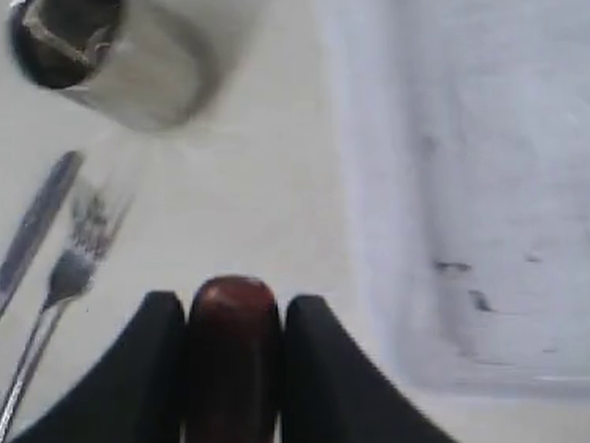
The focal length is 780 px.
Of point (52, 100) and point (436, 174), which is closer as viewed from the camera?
point (436, 174)

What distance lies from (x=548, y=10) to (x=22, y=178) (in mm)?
282

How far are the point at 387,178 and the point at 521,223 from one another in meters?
0.06

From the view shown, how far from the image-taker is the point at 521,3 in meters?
0.34

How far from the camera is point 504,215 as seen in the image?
33.2 cm

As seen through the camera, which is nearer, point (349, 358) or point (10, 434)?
point (349, 358)

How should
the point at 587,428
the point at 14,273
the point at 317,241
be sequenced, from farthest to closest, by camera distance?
the point at 14,273, the point at 317,241, the point at 587,428

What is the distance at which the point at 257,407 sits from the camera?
0.374 feet

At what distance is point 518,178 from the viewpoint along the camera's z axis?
332mm

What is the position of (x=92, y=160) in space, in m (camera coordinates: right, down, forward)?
(-0.109, -0.033, 0.410)

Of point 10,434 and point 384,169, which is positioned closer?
point 384,169

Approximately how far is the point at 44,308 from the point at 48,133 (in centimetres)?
9.7

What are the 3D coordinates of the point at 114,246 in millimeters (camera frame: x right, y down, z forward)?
(-93, 13, 398)

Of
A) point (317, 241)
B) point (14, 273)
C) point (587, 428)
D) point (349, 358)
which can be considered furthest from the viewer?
point (14, 273)

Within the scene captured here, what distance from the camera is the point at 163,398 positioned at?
9.0 centimetres

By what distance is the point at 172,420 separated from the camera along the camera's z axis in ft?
0.33

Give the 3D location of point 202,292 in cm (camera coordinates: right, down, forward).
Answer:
(-1.3, 1.0, 11.3)

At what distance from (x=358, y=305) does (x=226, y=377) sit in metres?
0.24

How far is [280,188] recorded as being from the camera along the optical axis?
36.9 cm

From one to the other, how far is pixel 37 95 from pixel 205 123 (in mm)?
114

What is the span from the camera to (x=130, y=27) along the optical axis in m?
0.32

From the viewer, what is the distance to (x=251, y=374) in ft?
0.37

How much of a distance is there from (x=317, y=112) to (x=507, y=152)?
86 mm
